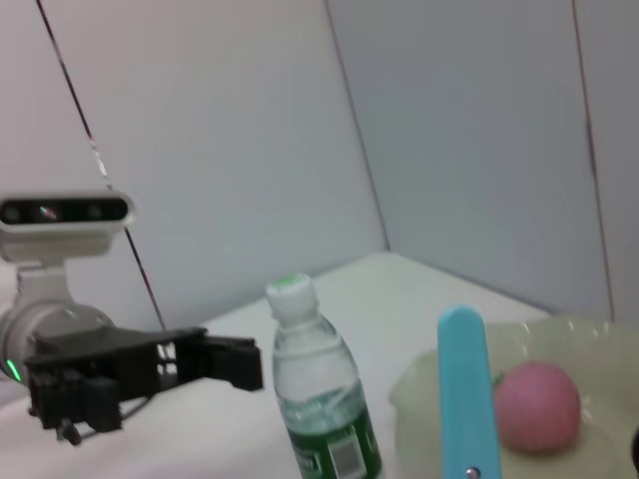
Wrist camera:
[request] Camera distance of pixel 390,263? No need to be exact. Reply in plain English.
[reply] Pixel 390,263 sits 869 millimetres from the camera.
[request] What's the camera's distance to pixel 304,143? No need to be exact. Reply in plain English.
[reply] In this image, the depth of pixel 304,143 is roughly 863 millimetres.
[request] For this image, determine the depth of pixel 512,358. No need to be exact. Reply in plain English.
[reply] Pixel 512,358 appears at a camera distance of 511 millimetres.
